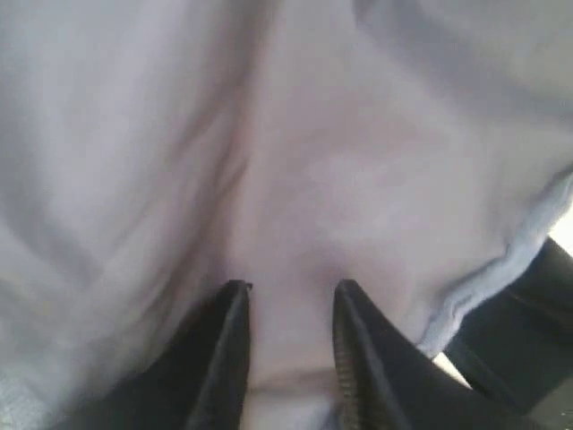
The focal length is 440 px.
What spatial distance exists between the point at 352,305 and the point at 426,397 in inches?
1.29

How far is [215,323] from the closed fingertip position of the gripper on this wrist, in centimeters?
3.3

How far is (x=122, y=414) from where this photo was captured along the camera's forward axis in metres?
0.062

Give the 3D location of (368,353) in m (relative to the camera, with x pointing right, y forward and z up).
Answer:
(0.015, 0.081, -0.029)

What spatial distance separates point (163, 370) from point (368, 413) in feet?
0.118

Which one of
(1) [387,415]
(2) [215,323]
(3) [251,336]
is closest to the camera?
(1) [387,415]

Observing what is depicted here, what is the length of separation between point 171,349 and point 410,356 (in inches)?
1.73

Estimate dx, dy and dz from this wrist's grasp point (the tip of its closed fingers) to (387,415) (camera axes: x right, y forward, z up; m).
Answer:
(0.013, -0.056, 0.000)

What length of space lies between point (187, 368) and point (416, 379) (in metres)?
0.038

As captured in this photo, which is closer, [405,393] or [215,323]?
[405,393]

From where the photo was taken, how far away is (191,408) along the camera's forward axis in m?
0.064

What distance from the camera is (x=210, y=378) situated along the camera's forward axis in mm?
73

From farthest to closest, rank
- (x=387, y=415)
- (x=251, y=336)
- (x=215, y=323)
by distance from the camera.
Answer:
(x=251, y=336) > (x=215, y=323) > (x=387, y=415)

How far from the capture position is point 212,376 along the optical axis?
0.242ft

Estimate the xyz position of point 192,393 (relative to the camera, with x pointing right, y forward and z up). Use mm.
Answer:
(-14, 68, -30)

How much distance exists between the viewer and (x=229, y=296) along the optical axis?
0.104 meters

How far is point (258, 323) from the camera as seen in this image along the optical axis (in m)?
0.119

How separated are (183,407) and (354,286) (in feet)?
0.187

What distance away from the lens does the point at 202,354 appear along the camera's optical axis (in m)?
0.081

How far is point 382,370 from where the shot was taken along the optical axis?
0.075 meters

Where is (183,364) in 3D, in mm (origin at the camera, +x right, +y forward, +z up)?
(-18, 77, -29)

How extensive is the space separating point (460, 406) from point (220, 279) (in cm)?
6.6

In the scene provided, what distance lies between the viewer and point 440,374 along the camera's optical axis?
75 mm
